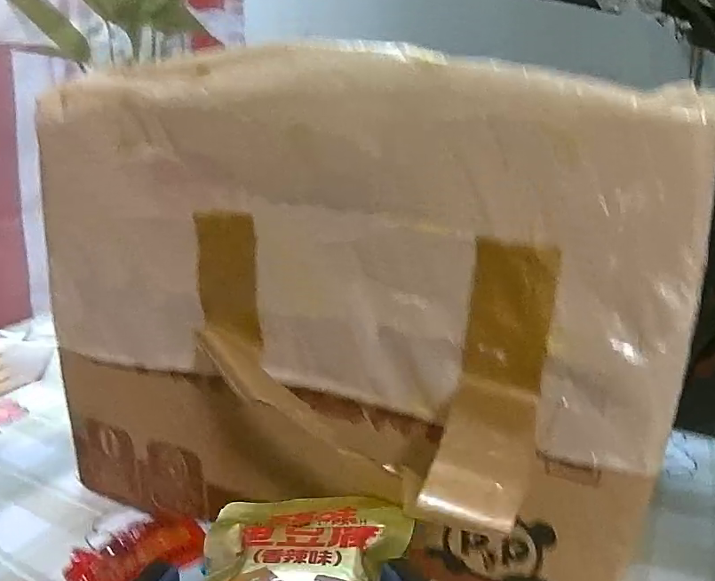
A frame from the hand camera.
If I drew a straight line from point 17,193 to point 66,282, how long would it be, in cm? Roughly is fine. Estimated: 44 cm.
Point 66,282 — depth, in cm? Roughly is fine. The depth is 31 cm.
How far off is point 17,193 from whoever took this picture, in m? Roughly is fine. It's about 0.67 m away.
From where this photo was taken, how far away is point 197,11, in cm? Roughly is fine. Around 85 cm.
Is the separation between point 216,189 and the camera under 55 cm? yes
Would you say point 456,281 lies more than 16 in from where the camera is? no
